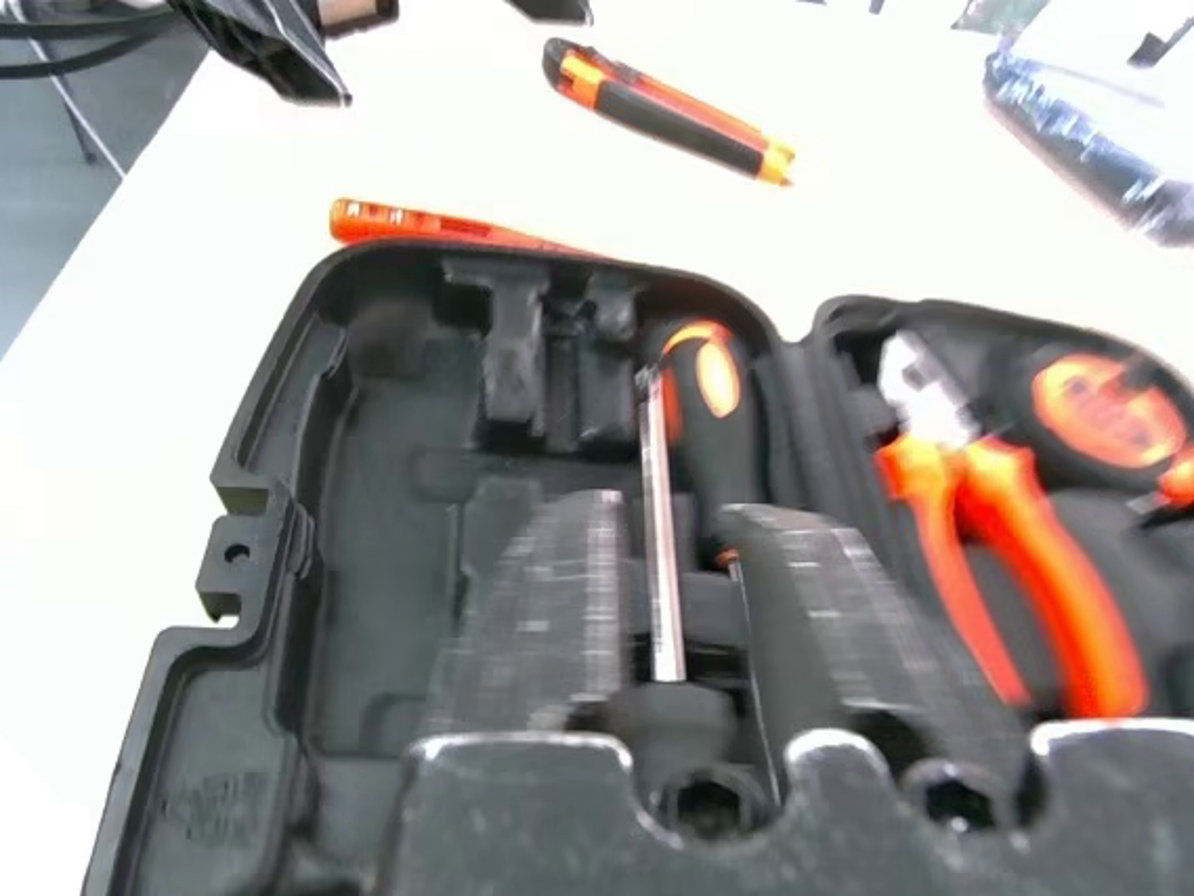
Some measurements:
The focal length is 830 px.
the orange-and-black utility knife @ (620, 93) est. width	0.025 m
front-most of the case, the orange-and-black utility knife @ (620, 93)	the case
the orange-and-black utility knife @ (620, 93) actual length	0.134 m
